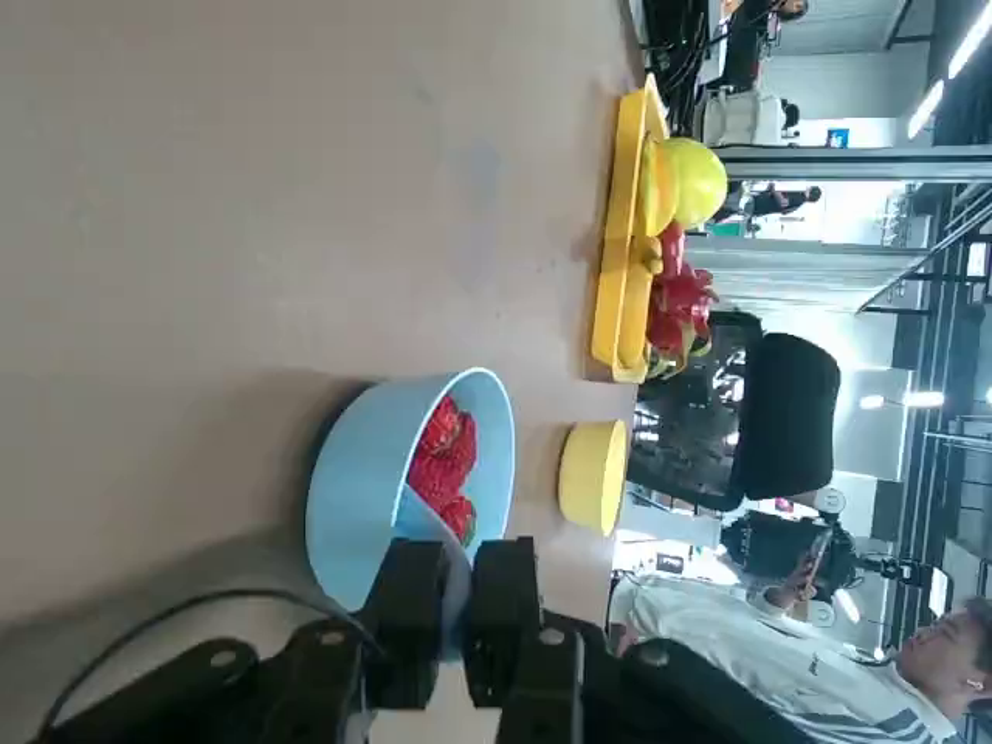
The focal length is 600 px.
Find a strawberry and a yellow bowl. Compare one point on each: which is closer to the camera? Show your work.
Strawberry: pixel (439, 434), depth ≈ 25.4 cm
Yellow bowl: pixel (594, 458), depth ≈ 56.3 cm
Depths: 25.4 < 56.3
Closer to the camera: strawberry
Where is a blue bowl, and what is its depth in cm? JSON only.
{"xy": [363, 504], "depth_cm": 20.5}
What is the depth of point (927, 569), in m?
2.15
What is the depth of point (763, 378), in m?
1.49
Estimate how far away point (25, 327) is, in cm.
13.3
